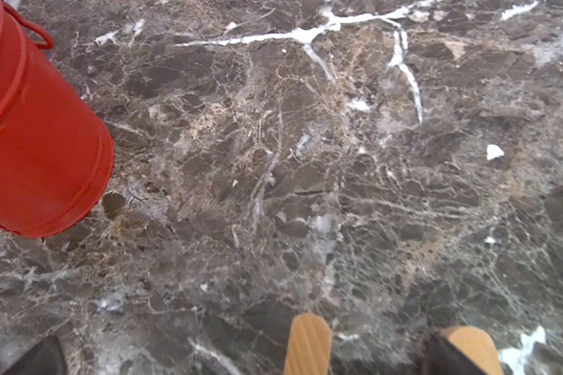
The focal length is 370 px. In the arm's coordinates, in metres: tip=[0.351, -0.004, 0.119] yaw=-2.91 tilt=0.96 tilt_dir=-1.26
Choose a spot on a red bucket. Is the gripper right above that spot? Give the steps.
Red bucket: pixel (0, 148)
Spot straight below the gripper: (264, 353)
Gap right in the picture: about -0.112 m
Gap up in the picture: about 0.078 m
Picture right, in the arm's axes = (cos(yaw), sin(yaw)) = (cos(-2.91), sin(-2.91)) = (-0.973, -0.230)
Picture up, in the arm's axes = (-sin(yaw), cos(yaw)) = (0.230, -0.973)
Move = gap right * picture right + gap up * picture up = -0.112 * (-0.973, -0.230) + 0.078 * (0.230, -0.973) = (0.127, -0.050) m
Target = tip + move = (0.351, -0.004) + (0.127, -0.050) = (0.478, -0.054) m
Length of the move = sqrt(0.127^2 + (-0.050)^2) = 0.136 m
Lined up (within 0.02 m)? 0.136 >= 0.02, so no
